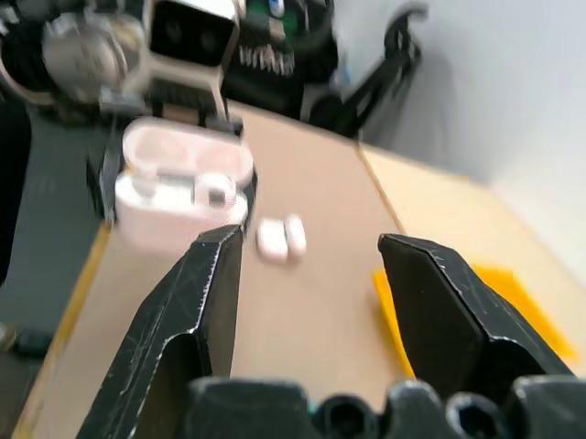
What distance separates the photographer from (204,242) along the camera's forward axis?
0.259 ft

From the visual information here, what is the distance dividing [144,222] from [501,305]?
0.391 ft

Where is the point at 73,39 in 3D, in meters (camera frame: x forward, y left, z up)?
(0.260, 0.156, 0.128)

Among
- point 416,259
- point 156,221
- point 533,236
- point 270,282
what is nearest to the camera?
point 416,259

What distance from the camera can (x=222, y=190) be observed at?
5.49 inches

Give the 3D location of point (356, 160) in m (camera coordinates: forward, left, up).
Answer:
(0.728, -0.137, 0.111)

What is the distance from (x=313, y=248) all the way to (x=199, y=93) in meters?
0.28

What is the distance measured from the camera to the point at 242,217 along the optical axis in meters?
0.15

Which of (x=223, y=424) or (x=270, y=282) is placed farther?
(x=270, y=282)

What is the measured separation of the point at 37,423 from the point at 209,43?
0.784 feet

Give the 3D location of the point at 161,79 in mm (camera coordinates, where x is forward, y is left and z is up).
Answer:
(198, 70, 75)

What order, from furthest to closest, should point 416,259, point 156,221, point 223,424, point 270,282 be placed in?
point 270,282 → point 156,221 → point 416,259 → point 223,424

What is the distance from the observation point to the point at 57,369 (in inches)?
9.28

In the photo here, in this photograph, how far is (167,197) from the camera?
13.8 cm

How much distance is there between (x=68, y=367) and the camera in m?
0.24

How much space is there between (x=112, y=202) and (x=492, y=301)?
0.13 meters

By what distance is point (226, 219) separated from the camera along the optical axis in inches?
5.64

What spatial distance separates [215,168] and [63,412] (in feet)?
0.62

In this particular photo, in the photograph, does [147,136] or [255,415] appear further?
[147,136]

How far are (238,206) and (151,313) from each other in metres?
0.09

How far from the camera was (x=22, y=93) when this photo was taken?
0.32 meters

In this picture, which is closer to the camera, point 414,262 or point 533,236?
point 414,262

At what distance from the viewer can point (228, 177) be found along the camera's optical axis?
0.482 ft
